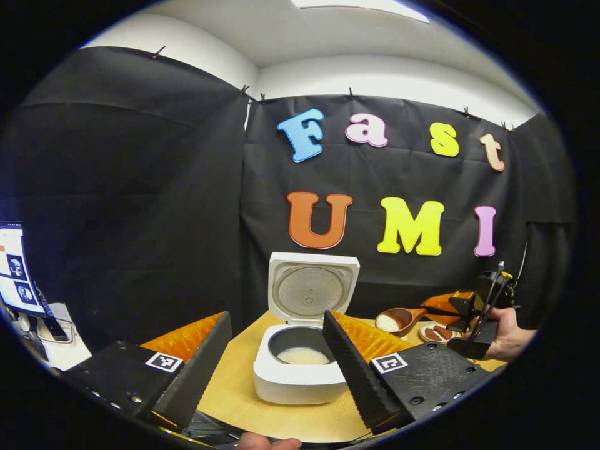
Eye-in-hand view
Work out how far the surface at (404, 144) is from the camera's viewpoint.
Approx. 835 millimetres.
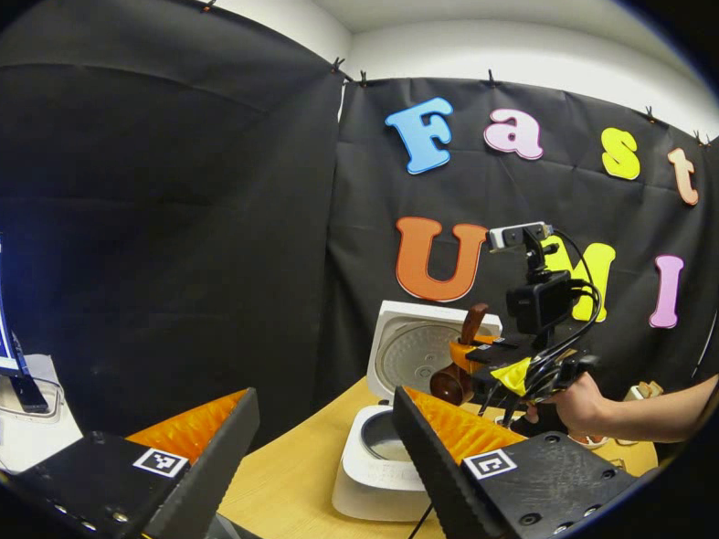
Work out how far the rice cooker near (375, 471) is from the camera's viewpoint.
Approx. 289 millimetres.
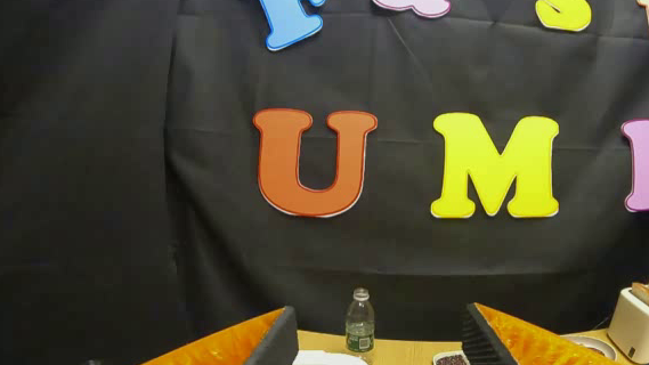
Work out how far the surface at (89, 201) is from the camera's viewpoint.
Approx. 698 millimetres.
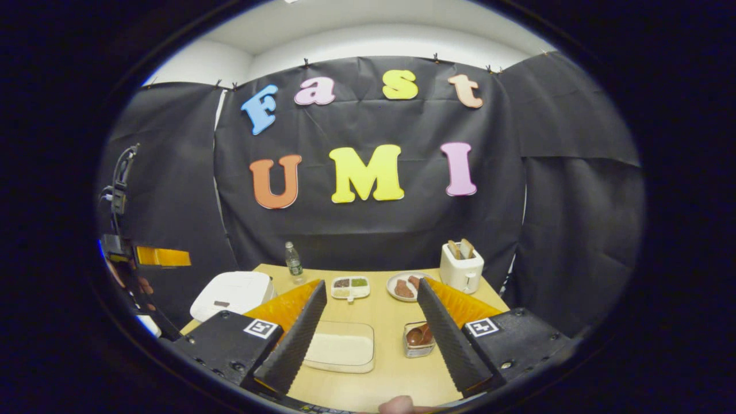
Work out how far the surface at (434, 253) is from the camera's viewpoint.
Approx. 922 millimetres.
